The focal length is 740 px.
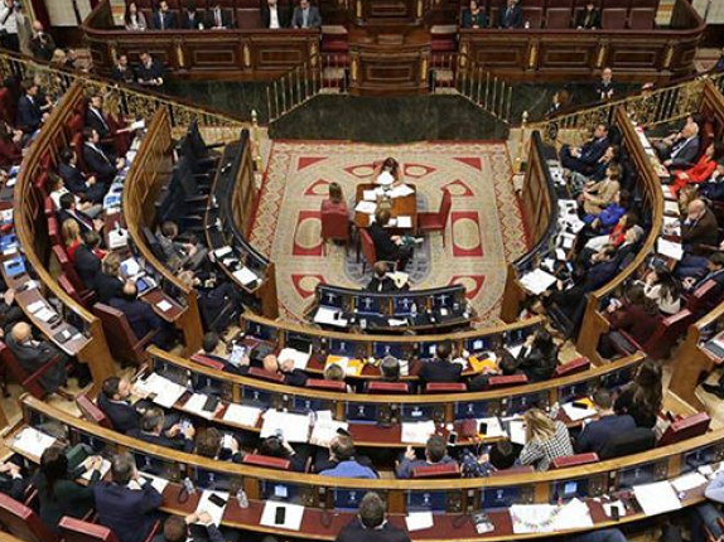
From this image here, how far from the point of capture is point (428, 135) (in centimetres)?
1413

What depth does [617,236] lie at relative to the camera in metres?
9.49

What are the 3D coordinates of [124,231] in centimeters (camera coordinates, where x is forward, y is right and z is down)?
(963, -294, -45)

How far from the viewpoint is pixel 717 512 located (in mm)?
5222

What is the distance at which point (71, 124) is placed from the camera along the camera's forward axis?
11.5 meters

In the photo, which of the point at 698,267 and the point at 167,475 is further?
the point at 698,267

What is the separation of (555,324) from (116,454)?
18.1 feet

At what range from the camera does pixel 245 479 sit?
18.5 ft

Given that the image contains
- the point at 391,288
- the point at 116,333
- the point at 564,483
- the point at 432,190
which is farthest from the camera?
the point at 432,190

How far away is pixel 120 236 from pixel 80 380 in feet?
6.62

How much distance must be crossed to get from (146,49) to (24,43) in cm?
312

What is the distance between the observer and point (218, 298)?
358 inches

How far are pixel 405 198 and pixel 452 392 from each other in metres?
4.76

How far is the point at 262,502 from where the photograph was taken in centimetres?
562

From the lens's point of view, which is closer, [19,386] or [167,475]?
[167,475]

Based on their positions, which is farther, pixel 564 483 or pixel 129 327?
pixel 129 327

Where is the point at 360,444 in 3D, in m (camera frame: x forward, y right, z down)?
(6.33, -0.01, 1.51)

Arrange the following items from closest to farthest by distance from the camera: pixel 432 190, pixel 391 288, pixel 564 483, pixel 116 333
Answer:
pixel 564 483
pixel 116 333
pixel 391 288
pixel 432 190

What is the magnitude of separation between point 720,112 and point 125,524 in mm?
10164

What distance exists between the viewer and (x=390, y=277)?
32.7 feet

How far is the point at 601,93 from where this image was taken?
14083 mm

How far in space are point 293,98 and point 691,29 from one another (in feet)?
24.4

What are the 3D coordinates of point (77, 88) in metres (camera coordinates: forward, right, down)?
(12.07, -4.28, -2.70)
